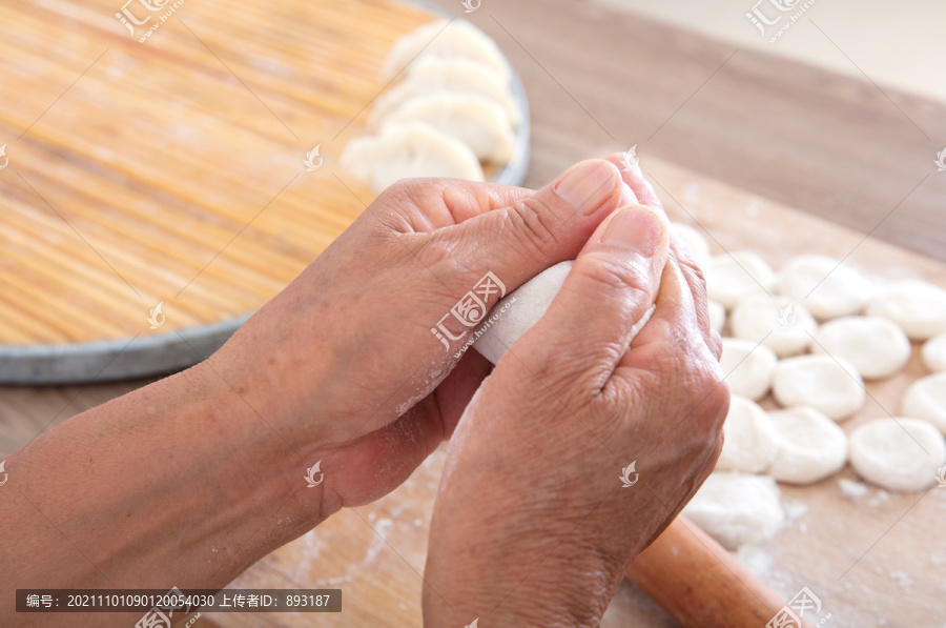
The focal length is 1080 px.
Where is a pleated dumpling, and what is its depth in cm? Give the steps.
Pixel: (448, 82)
Endpoints: (374, 101), (508, 83)
Size in the image = √((508 - 374)² + (101 - 83)²) = 135 px
Actual size ≈ 7.5 cm
Distance from the camera = focal length · actual size / size in the image = 1080 · 7.5 / 135 = 60.0 cm
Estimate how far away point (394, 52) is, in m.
0.630
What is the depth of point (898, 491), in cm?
44.5
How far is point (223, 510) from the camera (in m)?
0.361
